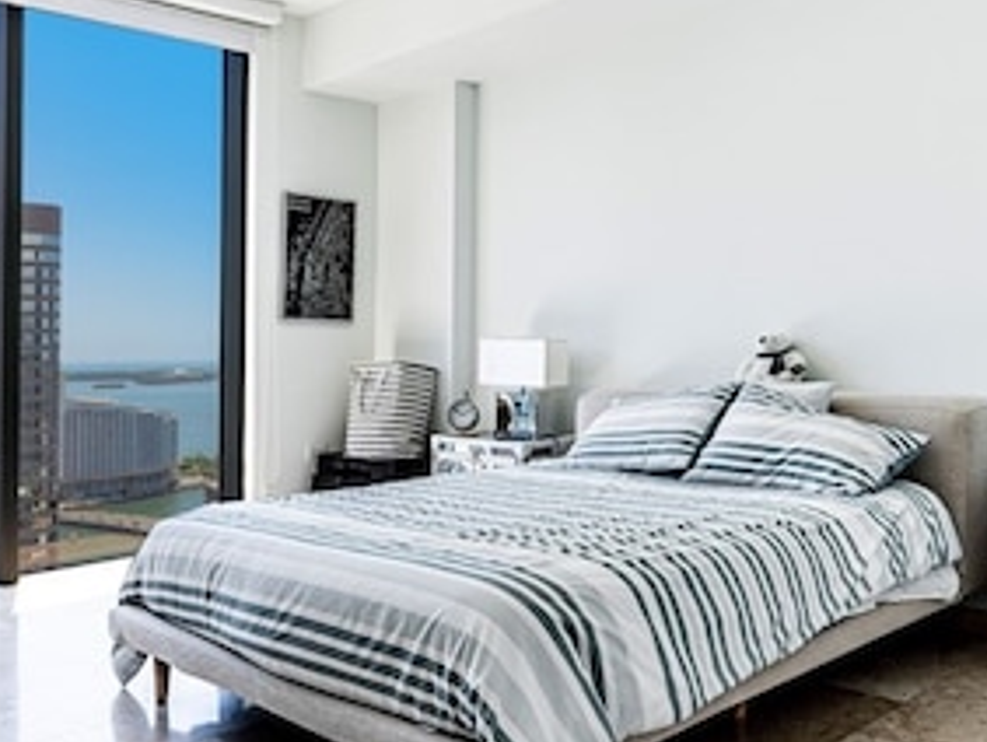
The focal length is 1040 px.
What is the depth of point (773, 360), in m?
4.12
